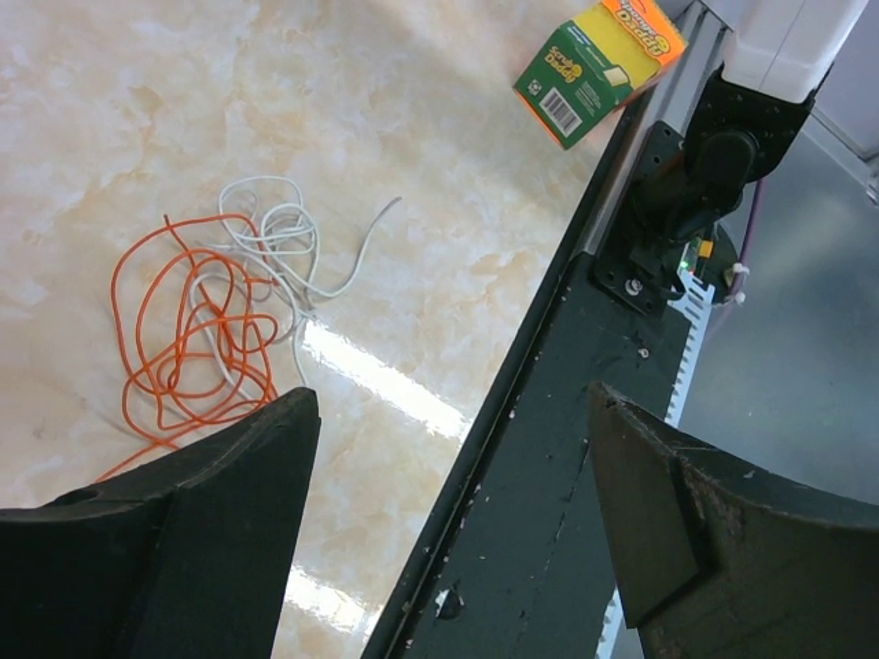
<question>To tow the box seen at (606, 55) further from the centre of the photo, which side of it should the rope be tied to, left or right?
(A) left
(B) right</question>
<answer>(B)</answer>
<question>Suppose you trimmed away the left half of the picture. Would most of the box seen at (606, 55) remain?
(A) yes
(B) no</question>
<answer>(A)</answer>
